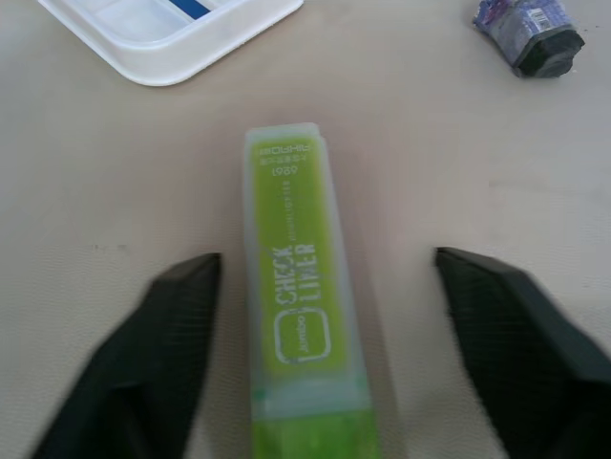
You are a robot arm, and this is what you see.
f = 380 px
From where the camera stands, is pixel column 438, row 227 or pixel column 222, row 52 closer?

Should be pixel column 438, row 227.

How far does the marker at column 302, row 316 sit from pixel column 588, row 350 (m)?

Looks like 0.050 m.

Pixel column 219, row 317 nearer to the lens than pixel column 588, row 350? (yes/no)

No

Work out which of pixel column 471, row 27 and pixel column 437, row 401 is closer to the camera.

pixel column 437, row 401

